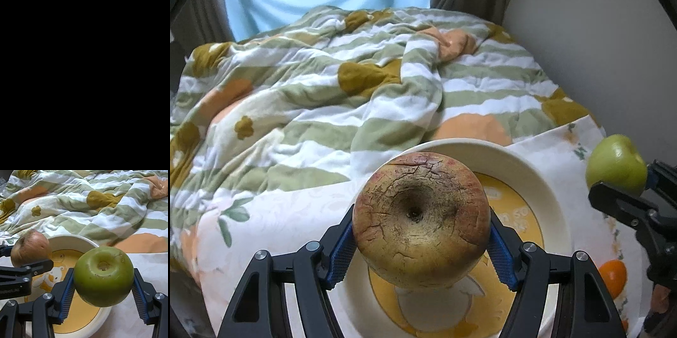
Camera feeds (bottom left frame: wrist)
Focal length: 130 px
Can you estimate how wide the green apple located at [104, 276] actually is? Measure in centimeters.
Answer:
4.8 cm, roughly.
Along the viewing direction, how far away is the green apple located at [104, 276]? Measure in centimeters.
Answer:
That's 8.9 cm.
